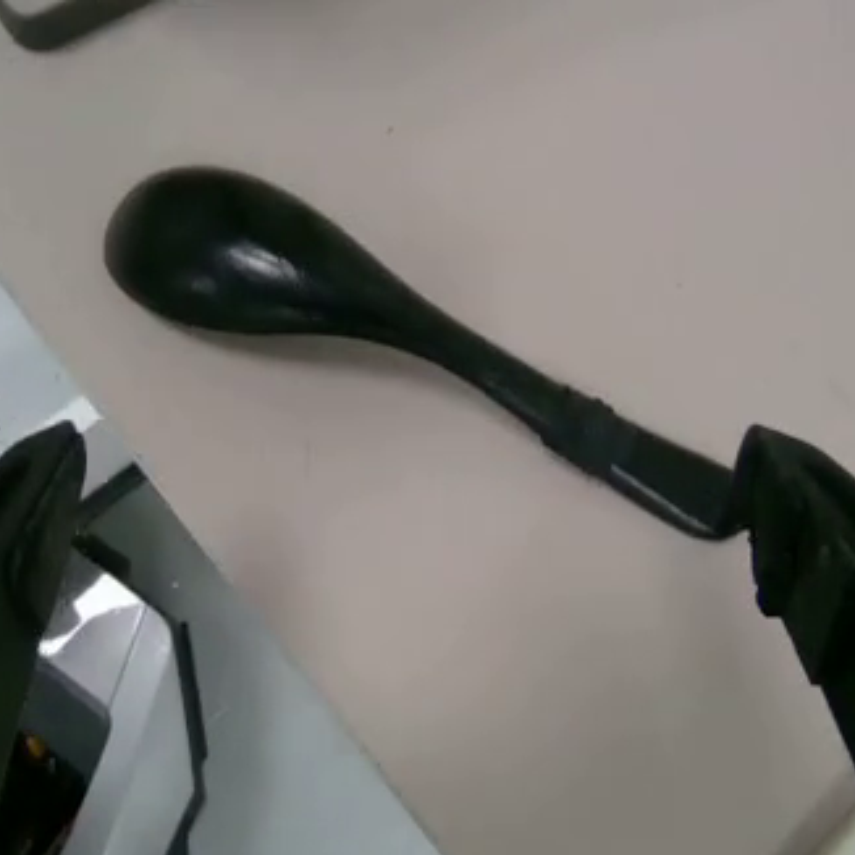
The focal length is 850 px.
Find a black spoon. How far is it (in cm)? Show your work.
Location: (229, 258)
Endpoints: (118, 210), (644, 427)
Size in the image = √((644 − 118)² + (427 − 210)²) = 569 px
Real size ≈ 13.1 cm
Distance from the camera = focal length × real size / size in the image = 850 × 13.1 / 569 = 19.6 cm
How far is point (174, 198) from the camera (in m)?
0.187
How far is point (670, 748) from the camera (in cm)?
19.9
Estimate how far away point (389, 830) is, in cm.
77.4
